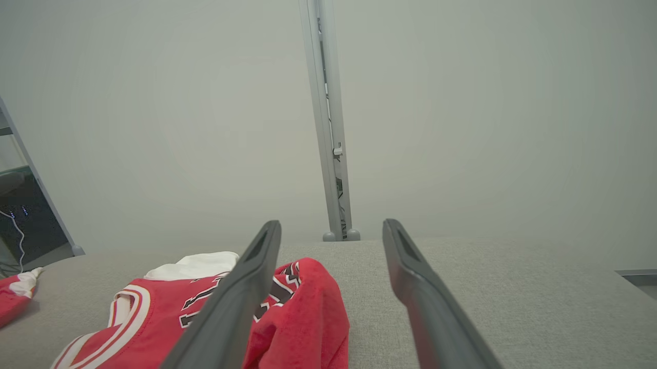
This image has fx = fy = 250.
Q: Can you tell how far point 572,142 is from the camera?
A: 58.5 cm
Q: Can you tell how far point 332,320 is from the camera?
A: 21.4 cm
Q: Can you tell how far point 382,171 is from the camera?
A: 68.3 cm
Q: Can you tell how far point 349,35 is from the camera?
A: 57.8 cm
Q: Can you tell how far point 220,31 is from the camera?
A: 59.5 cm
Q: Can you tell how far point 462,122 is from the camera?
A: 60.9 cm
